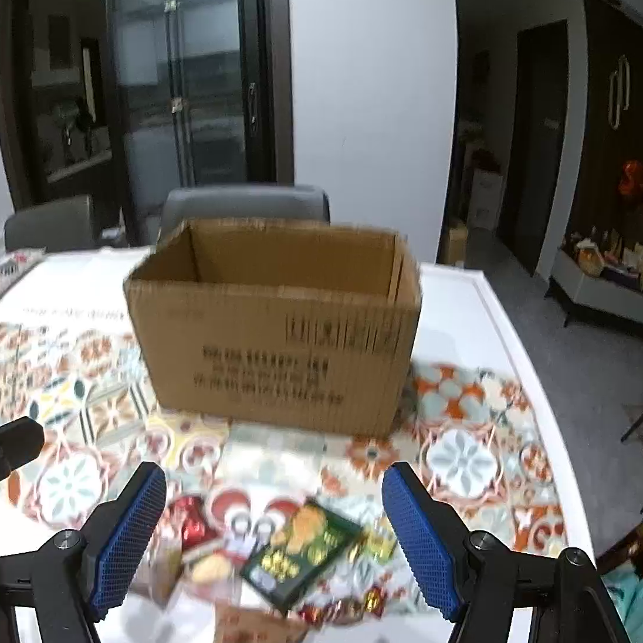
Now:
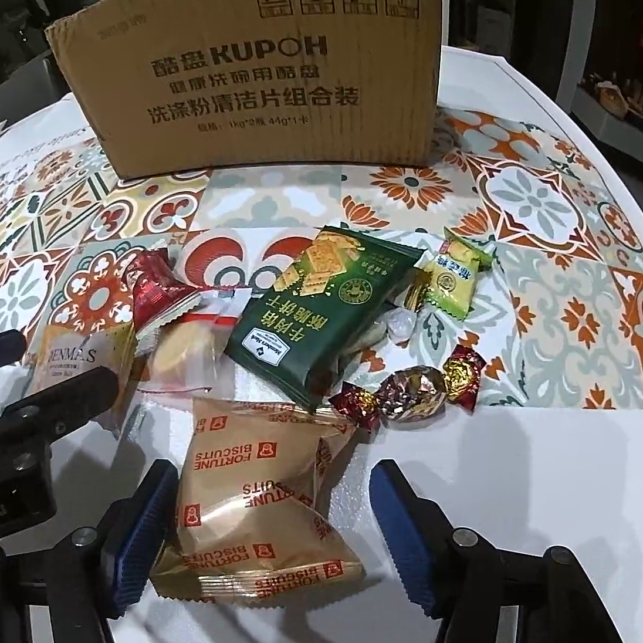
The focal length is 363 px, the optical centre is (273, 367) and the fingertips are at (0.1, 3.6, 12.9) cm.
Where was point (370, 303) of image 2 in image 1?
[325, 561]
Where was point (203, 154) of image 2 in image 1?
[227, 409]
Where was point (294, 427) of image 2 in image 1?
[276, 625]
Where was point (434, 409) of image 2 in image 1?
[356, 616]
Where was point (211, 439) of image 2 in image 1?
[229, 628]
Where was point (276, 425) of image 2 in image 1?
[266, 623]
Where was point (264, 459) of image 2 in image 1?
[260, 642]
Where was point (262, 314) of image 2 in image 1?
[262, 559]
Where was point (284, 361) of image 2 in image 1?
[273, 591]
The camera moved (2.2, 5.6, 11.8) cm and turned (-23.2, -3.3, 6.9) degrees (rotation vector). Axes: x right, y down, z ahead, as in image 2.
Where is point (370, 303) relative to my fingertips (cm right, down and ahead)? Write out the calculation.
In image 1: (325, 561)
Lens distortion: too large to triangulate
Depth by eye ≈ 14.0 cm
Right of the camera ≈ 3.9 cm
Down from the camera ≈ -2.6 cm
From the fingertips = (right, down, depth) - fingertips = (3.9, -2.6, 14.0) - (0.1, 3.6, 12.9) = (3.8, -6.2, 1.1) cm
Between the fingers? no
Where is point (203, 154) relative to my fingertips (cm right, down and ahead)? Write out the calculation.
In image 1: (227, 409)
Lens distortion: too large to triangulate
Depth by eye ≈ 22.0 cm
Right of the camera ≈ -4.9 cm
Down from the camera ≈ -15.0 cm
From the fingertips = (right, down, depth) - fingertips = (-4.9, -15.0, 22.0) - (0.1, 3.6, 12.9) = (-5.0, -18.6, 9.1) cm
Between the fingers? no
